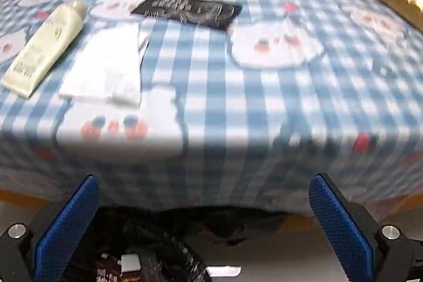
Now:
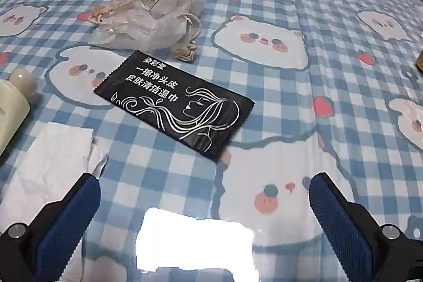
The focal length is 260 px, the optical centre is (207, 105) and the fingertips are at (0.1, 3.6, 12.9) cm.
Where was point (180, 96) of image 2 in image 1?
[192, 6]
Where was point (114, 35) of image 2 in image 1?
out of view
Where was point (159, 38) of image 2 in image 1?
out of view
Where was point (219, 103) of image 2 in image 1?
[219, 7]
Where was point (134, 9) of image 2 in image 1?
out of view
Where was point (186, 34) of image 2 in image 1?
out of view
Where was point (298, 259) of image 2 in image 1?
[293, 73]
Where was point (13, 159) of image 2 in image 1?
[72, 57]
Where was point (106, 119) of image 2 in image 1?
[144, 23]
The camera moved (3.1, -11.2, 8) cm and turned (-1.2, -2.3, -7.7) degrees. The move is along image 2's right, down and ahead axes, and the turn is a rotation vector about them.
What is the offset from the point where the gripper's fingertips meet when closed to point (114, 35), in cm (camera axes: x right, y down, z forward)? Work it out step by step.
In image 1: out of view, so can't triangulate
Depth ~ 23.2 cm
Right of the camera ~ -8.9 cm
Down from the camera ~ -6.7 cm
Offset = (right, down, depth) - fingertips = (-8.9, -6.7, 23.2) - (0.1, 3.6, 12.9) = (-9.0, -10.3, 10.3) cm
Would the fingertips close on that exact spot? no
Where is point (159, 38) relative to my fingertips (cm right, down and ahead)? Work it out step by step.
In image 1: out of view, so can't triangulate
Depth ~ 22.6 cm
Right of the camera ~ -4.3 cm
Down from the camera ~ -6.0 cm
Offset = (right, down, depth) - fingertips = (-4.3, -6.0, 22.6) - (0.1, 3.6, 12.9) = (-4.4, -9.6, 9.7) cm
Would the fingertips close on that exact spot? no
